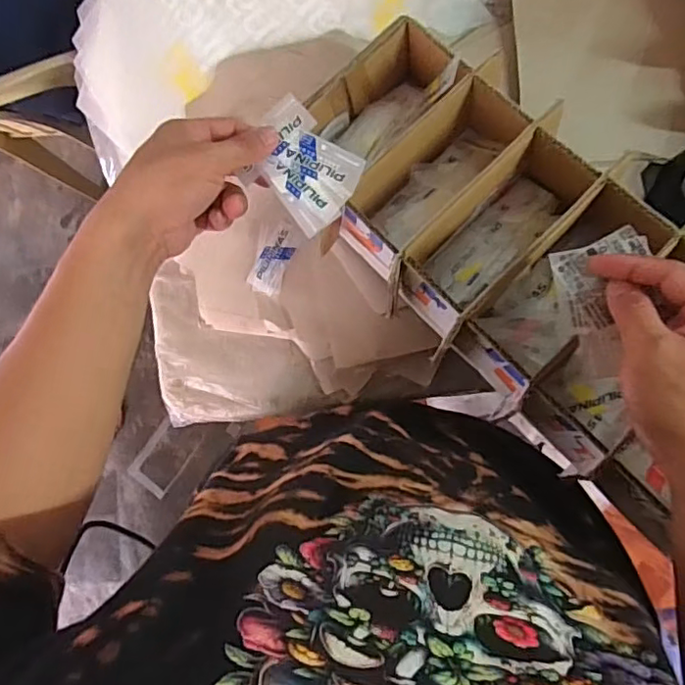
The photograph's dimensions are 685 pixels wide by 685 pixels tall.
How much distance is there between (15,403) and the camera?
329 millimetres

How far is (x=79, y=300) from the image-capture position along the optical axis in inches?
13.50

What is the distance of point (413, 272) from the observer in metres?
0.440

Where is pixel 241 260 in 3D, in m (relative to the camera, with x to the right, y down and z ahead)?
(-0.098, -0.080, 0.558)

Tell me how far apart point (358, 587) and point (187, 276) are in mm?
387

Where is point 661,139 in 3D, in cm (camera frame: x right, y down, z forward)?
(28.2, -18.0, 52.8)

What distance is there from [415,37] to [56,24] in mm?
521

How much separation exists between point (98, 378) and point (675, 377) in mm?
328

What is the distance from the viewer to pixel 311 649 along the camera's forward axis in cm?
21.4

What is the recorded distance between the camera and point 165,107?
0.586 metres

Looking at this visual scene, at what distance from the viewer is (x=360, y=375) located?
1.826ft

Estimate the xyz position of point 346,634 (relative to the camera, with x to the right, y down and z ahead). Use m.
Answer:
(0.001, 0.109, 0.227)

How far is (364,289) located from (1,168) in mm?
1315

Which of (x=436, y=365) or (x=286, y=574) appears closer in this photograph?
(x=286, y=574)

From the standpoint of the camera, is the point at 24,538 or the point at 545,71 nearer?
the point at 24,538

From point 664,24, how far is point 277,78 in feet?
1.149

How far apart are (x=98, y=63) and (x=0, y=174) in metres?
1.014

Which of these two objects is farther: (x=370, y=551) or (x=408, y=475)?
(x=408, y=475)

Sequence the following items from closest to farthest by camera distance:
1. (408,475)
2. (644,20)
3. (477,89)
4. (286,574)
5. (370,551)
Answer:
(286,574) < (370,551) < (408,475) < (477,89) < (644,20)

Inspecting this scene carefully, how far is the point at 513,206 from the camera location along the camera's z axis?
0.500 m

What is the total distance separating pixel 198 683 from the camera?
0.186 m

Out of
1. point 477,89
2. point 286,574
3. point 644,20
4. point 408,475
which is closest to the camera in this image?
point 286,574

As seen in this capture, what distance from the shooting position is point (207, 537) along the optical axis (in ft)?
0.968
